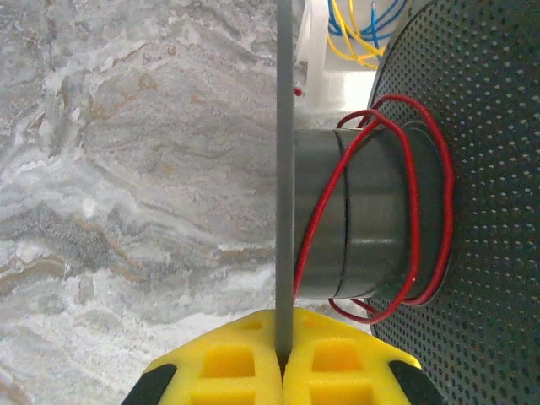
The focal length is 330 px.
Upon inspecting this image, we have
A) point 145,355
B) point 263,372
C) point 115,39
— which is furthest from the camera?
point 115,39

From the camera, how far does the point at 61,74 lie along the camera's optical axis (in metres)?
0.264

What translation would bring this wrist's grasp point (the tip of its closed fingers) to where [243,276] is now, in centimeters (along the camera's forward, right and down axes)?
(16.4, -2.5, 2.2)

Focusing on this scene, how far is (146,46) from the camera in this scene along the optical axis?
10.71 inches

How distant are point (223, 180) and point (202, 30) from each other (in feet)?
0.426

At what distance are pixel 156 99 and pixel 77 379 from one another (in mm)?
220

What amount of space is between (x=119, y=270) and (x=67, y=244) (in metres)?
0.045

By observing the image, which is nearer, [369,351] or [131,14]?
[369,351]

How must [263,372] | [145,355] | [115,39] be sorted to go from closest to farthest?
[263,372] → [145,355] → [115,39]

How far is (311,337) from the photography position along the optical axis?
73 mm

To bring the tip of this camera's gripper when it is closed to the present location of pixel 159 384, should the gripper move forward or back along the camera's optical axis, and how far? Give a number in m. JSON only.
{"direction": "back", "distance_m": 0.034}

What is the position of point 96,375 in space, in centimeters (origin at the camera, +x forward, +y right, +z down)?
(24.1, -13.1, 12.7)

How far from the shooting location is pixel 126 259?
25.2 cm

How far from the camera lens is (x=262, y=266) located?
25.8 centimetres

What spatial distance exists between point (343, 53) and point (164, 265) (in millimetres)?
215

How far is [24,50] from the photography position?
264 millimetres

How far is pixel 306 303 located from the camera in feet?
0.846

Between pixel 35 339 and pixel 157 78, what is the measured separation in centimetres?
22.0

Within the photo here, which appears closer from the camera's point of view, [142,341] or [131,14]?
[142,341]

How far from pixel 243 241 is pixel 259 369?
199mm

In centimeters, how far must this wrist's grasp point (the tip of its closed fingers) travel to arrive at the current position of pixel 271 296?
16.8

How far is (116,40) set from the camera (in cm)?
27.1

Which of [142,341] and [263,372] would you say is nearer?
[263,372]

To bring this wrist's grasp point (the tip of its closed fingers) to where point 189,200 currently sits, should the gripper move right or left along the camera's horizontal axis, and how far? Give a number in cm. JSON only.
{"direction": "left", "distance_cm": 6.8}

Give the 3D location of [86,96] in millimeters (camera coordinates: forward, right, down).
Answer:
(264, -151, -86)

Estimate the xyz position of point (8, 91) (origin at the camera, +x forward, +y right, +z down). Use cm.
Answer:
(26.0, -21.0, -8.8)

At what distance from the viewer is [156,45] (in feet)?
0.895
